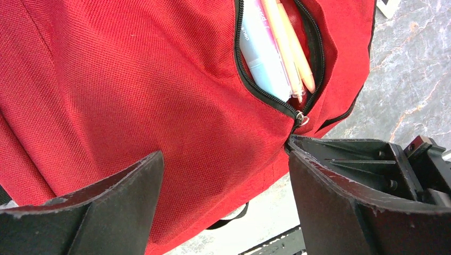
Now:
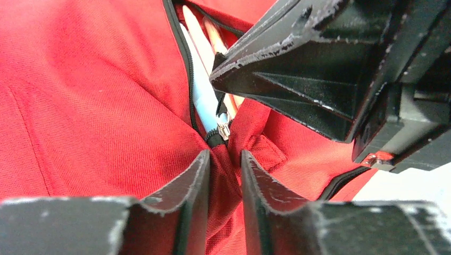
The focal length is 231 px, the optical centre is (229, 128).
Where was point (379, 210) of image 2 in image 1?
on the gripper
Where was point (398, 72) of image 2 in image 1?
moved
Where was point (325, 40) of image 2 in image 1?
moved
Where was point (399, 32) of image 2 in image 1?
moved
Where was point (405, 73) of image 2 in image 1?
moved
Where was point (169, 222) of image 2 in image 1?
on the gripper
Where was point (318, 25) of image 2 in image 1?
moved
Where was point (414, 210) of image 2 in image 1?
on the gripper
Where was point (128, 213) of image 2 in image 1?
on the gripper
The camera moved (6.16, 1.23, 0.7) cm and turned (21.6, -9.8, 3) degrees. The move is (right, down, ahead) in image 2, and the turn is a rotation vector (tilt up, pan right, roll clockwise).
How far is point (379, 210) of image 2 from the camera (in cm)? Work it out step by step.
Same point in image 1: it moves with the camera, so can't triangulate
Depth ≈ 3.3 cm
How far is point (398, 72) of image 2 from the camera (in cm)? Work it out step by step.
Same point in image 1: it moved, so can't triangulate
Depth ≈ 6.2 cm
